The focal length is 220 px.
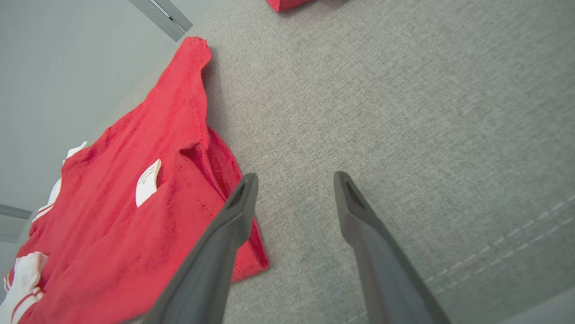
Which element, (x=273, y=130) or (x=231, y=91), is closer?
(x=273, y=130)

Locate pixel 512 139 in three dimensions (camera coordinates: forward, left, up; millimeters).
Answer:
(88, -93, 9)

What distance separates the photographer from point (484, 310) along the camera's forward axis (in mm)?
81

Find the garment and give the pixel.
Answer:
(135, 206)

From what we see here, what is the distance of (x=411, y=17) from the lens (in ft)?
0.420

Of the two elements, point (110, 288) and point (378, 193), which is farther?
point (110, 288)

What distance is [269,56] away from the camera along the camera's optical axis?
0.586 feet

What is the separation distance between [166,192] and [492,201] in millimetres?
176

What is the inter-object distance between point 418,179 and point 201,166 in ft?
0.410

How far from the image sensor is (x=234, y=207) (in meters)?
0.086

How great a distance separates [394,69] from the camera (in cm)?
12.2

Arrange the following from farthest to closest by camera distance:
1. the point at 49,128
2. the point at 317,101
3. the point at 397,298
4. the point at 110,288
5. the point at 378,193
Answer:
the point at 49,128 > the point at 110,288 > the point at 317,101 > the point at 378,193 > the point at 397,298

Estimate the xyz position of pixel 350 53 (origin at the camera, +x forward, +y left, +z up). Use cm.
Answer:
(14.0, -4.0, 6.8)

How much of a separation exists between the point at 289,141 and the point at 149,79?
0.306 metres

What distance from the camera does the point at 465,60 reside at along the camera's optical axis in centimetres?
10.6

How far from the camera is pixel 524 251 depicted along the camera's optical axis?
79 millimetres

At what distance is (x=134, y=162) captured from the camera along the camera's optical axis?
218 mm

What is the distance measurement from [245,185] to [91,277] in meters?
0.173
